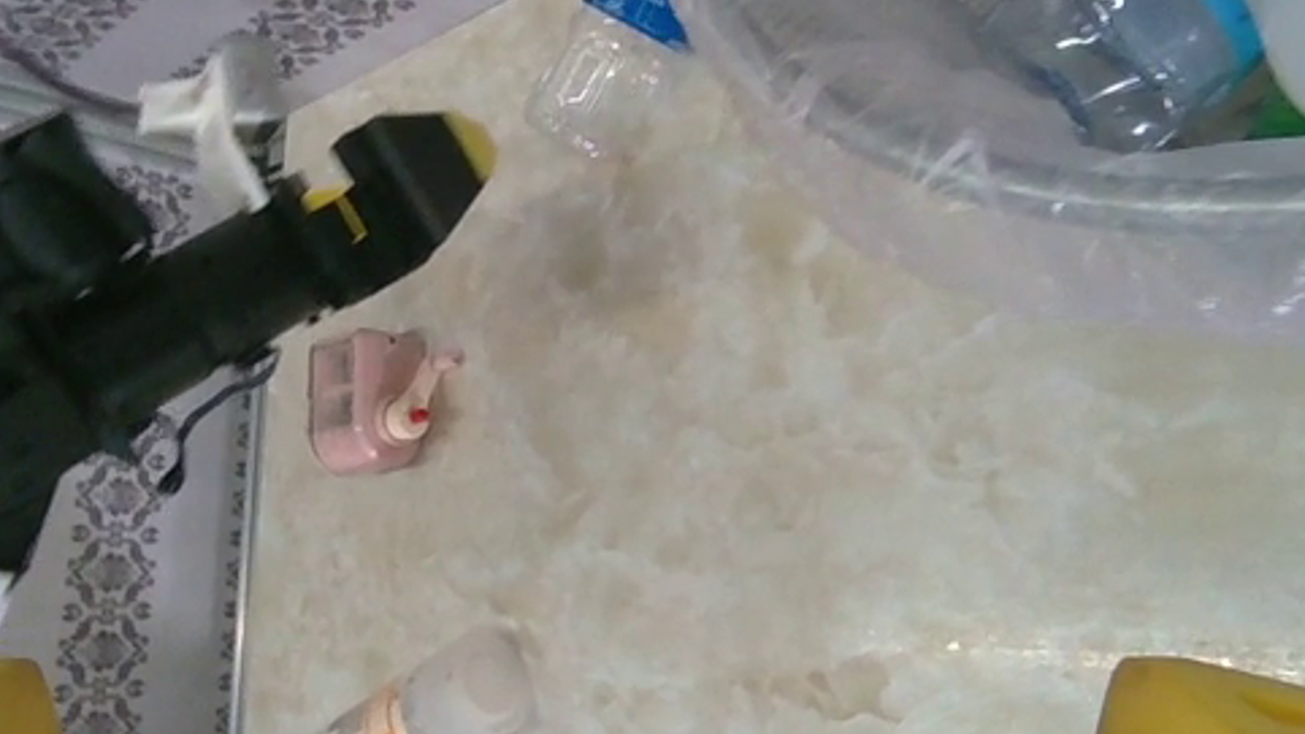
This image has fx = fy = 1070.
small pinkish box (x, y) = 364,402
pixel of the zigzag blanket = Not in view.
